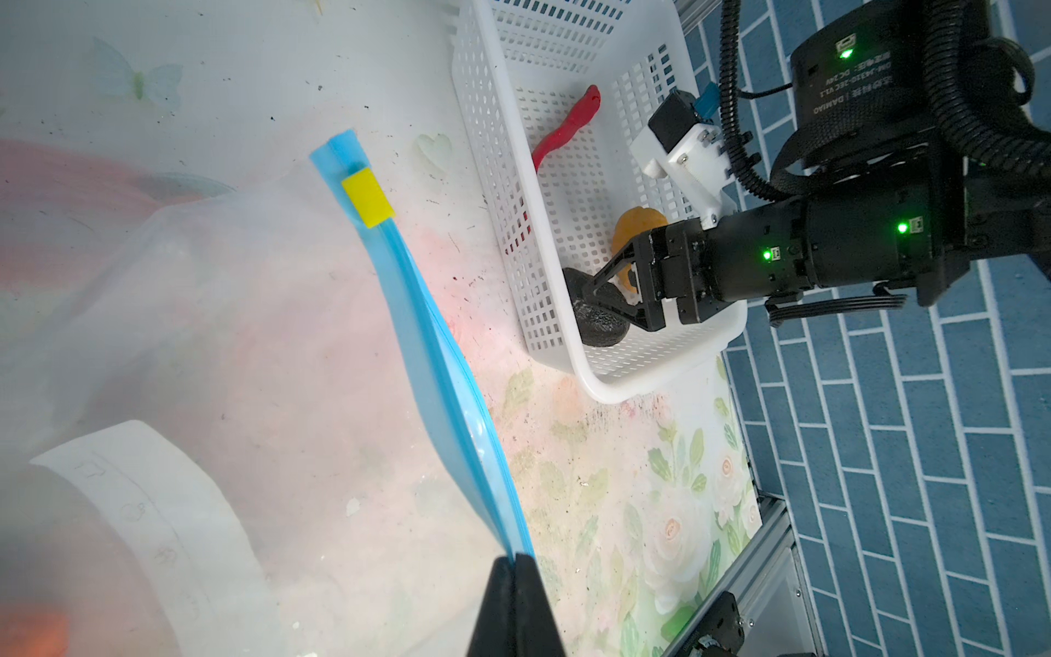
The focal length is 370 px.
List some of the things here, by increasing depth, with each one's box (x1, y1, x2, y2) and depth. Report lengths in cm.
1. clear plastic bag: [0, 135, 531, 657], 24.2 cm
2. white plastic basket: [452, 0, 747, 404], 37.9 cm
3. red chili pepper: [532, 85, 601, 170], 39.9 cm

